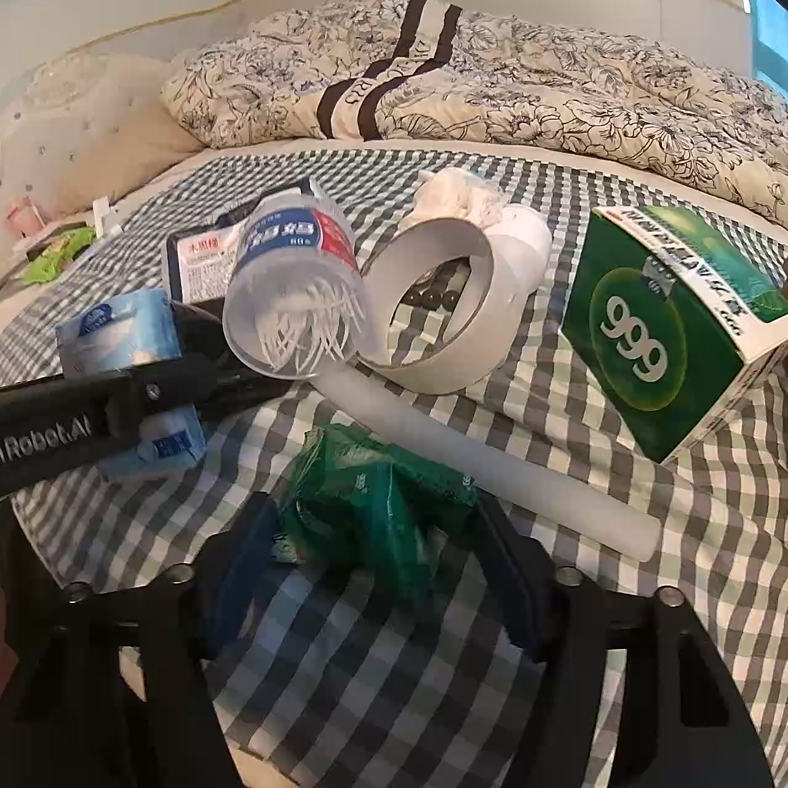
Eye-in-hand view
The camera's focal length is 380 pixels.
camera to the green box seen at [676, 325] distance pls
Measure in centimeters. The depth is 10.1 centimeters.
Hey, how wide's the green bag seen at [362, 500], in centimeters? I'd estimate 4.7 centimeters.
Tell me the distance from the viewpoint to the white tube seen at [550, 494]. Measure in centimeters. Around 12.6 centimeters.
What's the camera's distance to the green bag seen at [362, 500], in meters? The camera is 0.103 meters from the green bag seen at [362, 500].
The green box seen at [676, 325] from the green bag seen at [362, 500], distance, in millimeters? Straight line: 123 millimeters.
